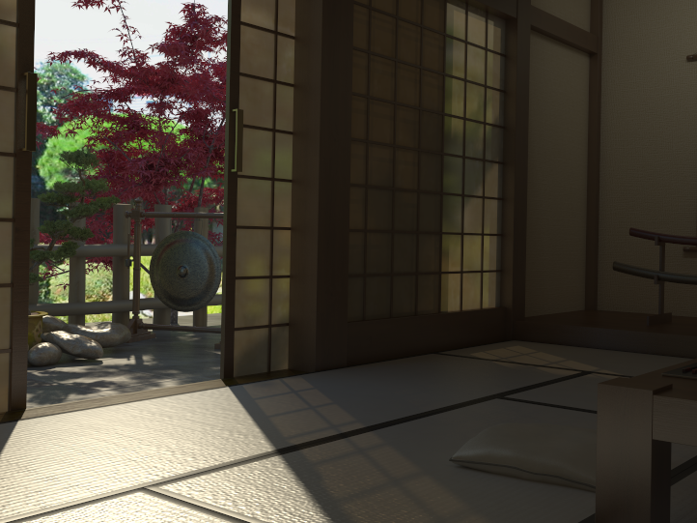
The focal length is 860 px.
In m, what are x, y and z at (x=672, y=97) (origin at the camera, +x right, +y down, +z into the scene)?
(2.52, -1.28, 6.64)

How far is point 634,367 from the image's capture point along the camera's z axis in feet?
15.5

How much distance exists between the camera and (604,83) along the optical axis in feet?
22.9

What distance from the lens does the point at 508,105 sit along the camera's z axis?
594 cm

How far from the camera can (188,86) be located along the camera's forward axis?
25.5 ft

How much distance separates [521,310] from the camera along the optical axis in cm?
605

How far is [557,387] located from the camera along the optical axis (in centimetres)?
404

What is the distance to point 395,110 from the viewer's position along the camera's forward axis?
4.97 meters

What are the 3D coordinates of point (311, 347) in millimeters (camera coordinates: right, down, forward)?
(-190, 437, 4380)

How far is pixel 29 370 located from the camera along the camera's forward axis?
487 cm

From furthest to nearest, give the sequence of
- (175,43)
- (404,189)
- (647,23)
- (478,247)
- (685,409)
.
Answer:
(175,43) > (647,23) > (478,247) > (404,189) > (685,409)

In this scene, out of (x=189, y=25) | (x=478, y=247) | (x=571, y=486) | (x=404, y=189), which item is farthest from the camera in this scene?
(x=189, y=25)

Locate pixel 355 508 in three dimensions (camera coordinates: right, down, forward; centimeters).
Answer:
(2, 62, 218)

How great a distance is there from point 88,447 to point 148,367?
2.36 metres

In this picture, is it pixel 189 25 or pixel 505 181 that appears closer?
pixel 505 181

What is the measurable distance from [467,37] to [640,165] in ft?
6.89

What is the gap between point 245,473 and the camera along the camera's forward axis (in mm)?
2469

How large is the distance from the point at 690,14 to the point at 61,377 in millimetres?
5242

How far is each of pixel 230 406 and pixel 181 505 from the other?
4.11 ft

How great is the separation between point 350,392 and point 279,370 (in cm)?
74

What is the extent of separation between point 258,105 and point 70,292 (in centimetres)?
292

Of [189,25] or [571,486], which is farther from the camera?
[189,25]

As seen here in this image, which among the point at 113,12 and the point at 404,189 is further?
the point at 113,12
